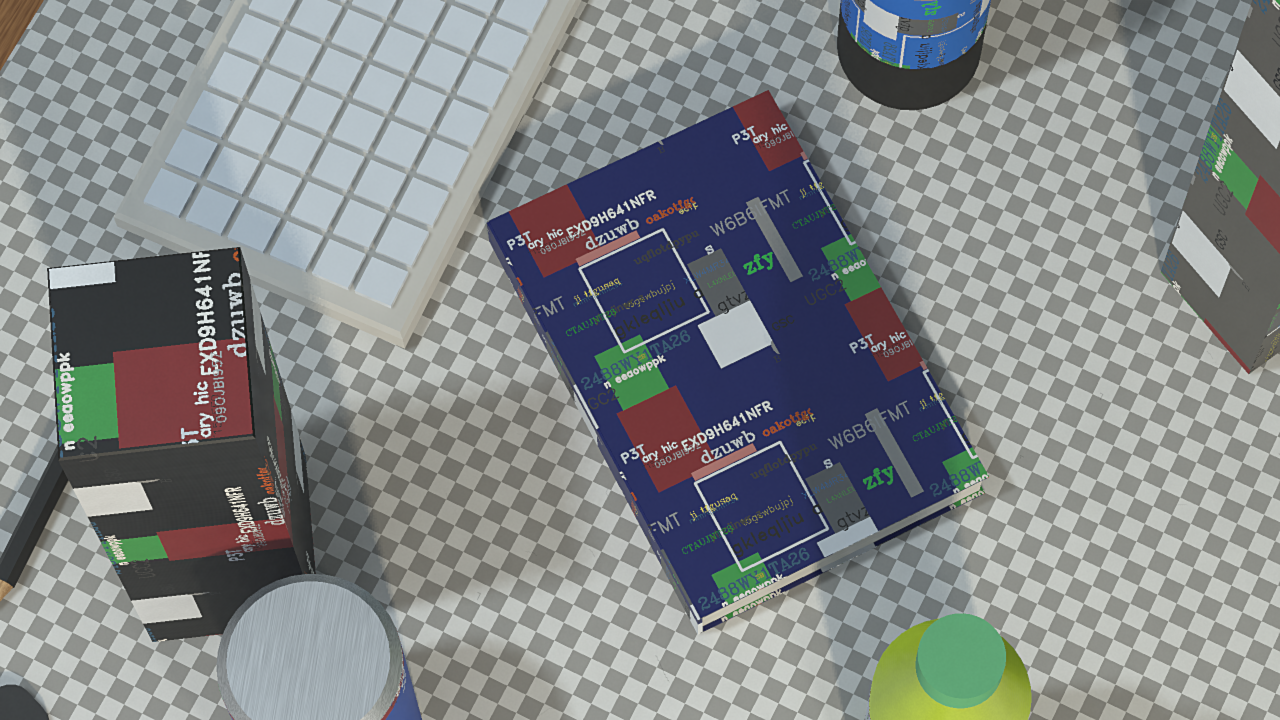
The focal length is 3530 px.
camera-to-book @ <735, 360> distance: 1.39 m
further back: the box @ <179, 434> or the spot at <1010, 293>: The spot at <1010, 293>
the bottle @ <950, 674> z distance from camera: 1.19 m
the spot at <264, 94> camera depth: 1.44 m
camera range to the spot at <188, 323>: 1.19 m
